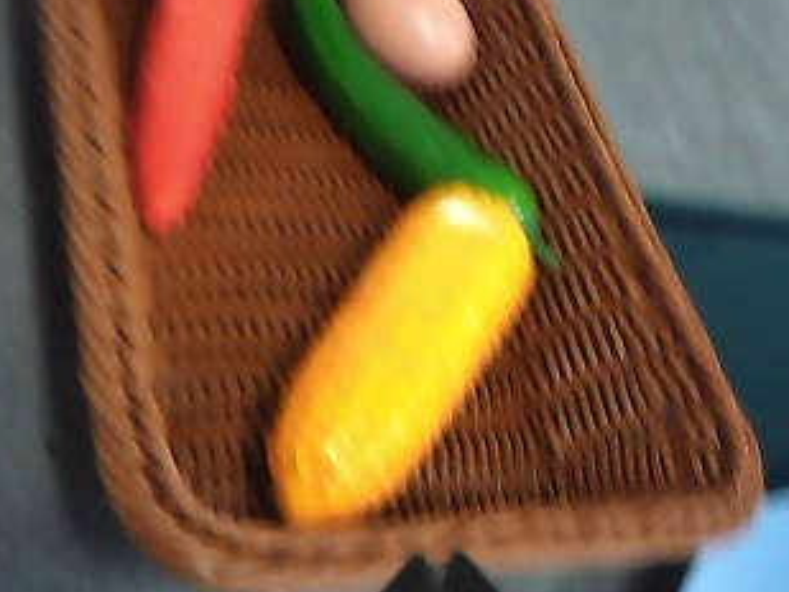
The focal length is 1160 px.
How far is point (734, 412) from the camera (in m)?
0.362
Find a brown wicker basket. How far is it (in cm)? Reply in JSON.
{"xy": [606, 389], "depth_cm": 38.5}
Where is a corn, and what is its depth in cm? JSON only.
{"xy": [402, 350], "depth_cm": 33.2}
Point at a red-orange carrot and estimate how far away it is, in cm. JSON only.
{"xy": [197, 24], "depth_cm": 38.3}
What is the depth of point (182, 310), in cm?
35.8
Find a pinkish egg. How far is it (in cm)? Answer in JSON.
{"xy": [412, 19], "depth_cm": 44.7}
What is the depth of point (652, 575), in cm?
39.4
